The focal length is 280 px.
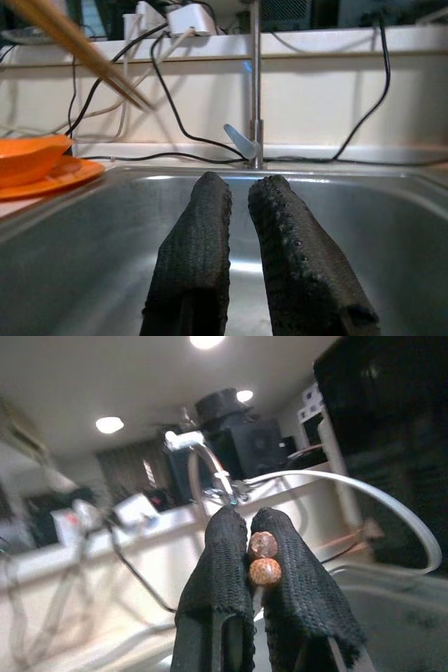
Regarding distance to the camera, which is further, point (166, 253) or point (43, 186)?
point (43, 186)

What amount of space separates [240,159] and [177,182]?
131mm

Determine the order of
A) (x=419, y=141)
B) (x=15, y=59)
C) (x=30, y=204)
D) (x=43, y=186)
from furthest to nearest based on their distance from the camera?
(x=15, y=59)
(x=419, y=141)
(x=43, y=186)
(x=30, y=204)

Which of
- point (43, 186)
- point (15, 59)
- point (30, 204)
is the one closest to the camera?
point (30, 204)

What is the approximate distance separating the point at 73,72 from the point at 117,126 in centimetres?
13.7

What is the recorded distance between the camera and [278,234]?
7.2cm

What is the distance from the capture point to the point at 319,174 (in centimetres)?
45.7

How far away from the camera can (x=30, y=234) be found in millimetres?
302

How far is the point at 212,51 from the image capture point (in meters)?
0.499

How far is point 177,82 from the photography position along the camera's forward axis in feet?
1.799

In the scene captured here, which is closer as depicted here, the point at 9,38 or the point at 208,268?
the point at 208,268

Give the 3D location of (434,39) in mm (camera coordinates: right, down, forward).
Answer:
(335, -197, 438)

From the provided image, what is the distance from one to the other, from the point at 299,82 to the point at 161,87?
0.877ft

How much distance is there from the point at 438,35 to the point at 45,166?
0.644 metres

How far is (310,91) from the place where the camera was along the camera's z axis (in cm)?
50.9

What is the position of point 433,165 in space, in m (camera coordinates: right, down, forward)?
(0.370, 0.002, 0.484)

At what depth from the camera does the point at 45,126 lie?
0.614 m

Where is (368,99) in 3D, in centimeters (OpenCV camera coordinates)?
(26.0, -11.7, 49.7)

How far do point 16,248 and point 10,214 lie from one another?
0.055 metres

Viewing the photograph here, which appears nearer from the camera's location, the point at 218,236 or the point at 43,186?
the point at 218,236

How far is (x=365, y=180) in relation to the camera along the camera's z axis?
43.4 centimetres

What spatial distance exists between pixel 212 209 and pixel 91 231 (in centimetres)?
38.4

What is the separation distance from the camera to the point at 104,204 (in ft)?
1.381
